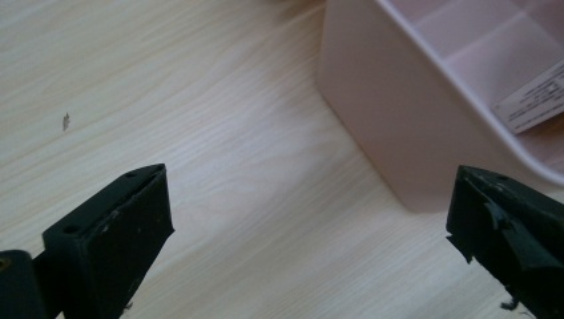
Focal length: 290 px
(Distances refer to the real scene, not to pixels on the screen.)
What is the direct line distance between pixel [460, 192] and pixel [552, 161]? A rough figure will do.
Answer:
That's roughly 22 centimetres.
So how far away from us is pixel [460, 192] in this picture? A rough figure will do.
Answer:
The depth is 8 centimetres.
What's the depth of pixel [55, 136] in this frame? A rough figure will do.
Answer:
That's 25 centimetres.
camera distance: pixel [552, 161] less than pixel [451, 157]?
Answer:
no
